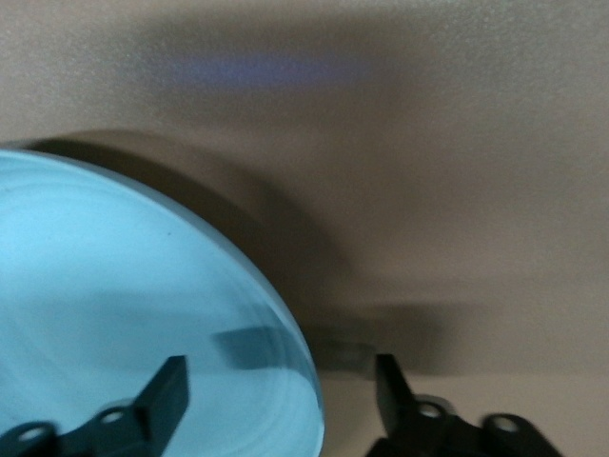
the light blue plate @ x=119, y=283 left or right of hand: Left
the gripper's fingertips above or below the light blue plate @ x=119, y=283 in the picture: Below
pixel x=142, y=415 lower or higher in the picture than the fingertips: Lower
